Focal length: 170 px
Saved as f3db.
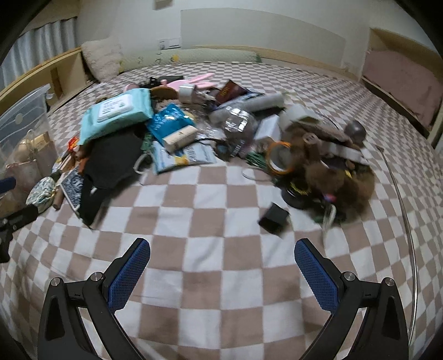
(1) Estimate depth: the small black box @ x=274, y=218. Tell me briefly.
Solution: Somewhere near 17.0 cm.
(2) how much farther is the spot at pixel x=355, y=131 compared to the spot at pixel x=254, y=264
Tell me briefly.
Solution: 12.8 cm behind.
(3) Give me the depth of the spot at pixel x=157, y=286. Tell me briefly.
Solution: It's about 13.7 cm away.
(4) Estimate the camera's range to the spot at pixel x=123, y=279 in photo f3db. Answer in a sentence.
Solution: The camera is 6.8 cm from the spot at pixel x=123, y=279 in photo f3db.
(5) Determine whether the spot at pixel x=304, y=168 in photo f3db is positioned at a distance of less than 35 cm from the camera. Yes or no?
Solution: Yes.
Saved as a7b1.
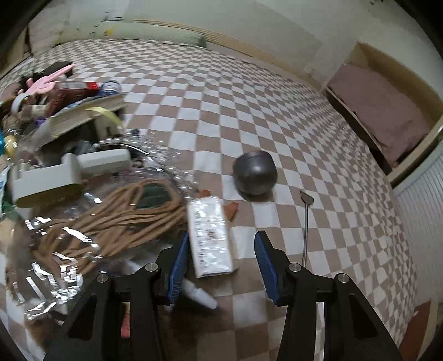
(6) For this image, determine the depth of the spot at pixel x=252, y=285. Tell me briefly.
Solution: Close to 15.9 cm.
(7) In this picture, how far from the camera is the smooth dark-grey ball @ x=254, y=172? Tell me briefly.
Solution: Approximately 19.6 cm.
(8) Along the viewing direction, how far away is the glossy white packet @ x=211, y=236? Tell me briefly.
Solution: The camera is 10.5 cm from the glossy white packet @ x=211, y=236.
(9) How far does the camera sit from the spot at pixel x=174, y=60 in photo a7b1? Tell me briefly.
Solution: I'd say 43.8 cm.
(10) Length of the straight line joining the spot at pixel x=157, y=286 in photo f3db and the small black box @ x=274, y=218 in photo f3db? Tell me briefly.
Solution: It's about 13.5 cm.
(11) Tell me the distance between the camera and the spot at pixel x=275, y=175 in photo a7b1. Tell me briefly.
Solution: Maybe 20.5 cm.
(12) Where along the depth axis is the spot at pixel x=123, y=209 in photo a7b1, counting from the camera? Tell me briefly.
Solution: Close to 9.7 cm.
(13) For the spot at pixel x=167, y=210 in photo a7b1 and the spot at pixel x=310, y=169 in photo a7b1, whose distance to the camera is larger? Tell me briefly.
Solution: The spot at pixel x=310, y=169 in photo a7b1, by depth.
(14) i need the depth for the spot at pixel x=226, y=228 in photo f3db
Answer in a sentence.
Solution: The spot at pixel x=226, y=228 in photo f3db sits about 18.1 cm away.
